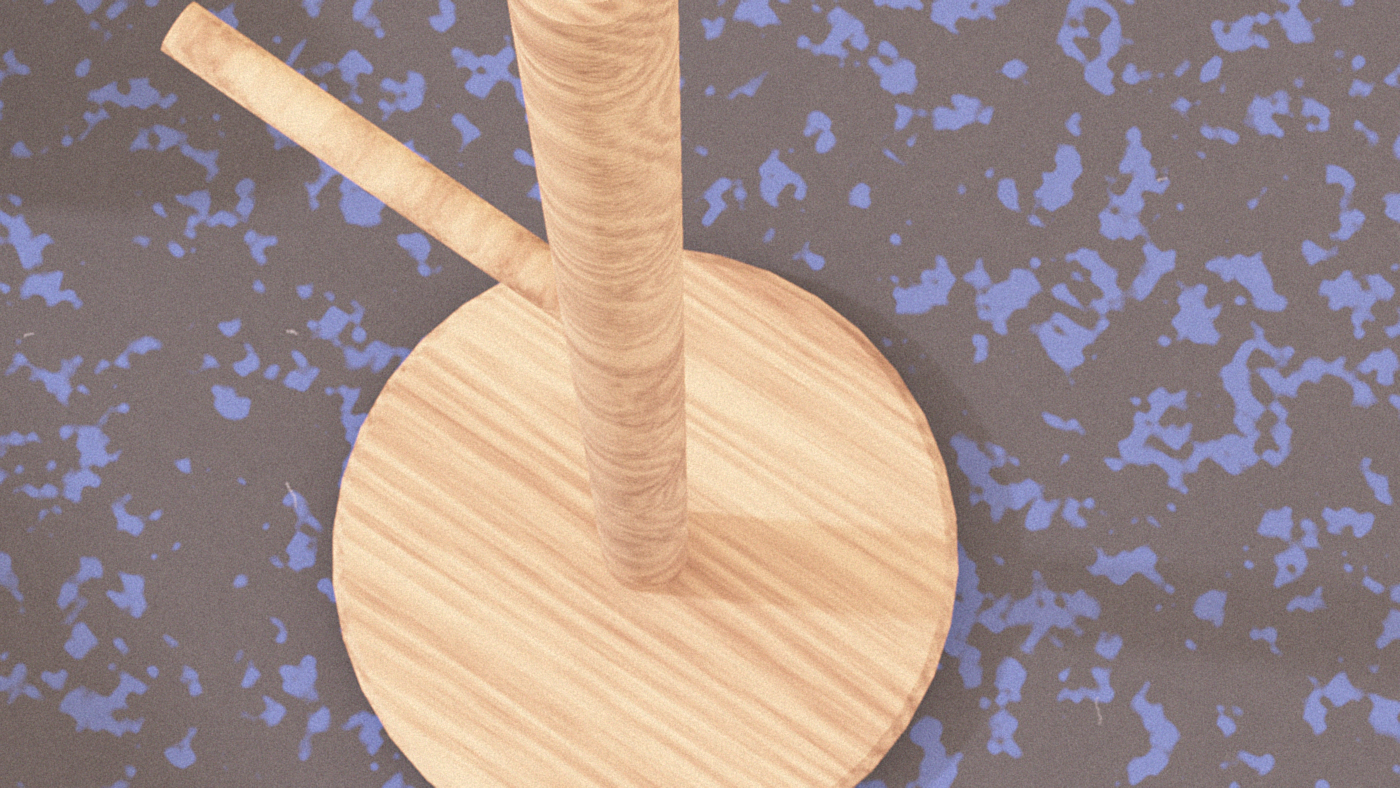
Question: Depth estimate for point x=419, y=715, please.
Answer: 85 cm

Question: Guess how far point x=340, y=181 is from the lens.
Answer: 89 cm

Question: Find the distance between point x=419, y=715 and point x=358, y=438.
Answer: 7 cm

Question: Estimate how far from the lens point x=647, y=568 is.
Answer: 82 cm

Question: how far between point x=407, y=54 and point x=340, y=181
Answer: 4 cm

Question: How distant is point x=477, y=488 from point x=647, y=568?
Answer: 6 cm

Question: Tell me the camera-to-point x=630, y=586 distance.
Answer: 85 cm

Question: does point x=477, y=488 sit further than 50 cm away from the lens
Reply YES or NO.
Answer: YES

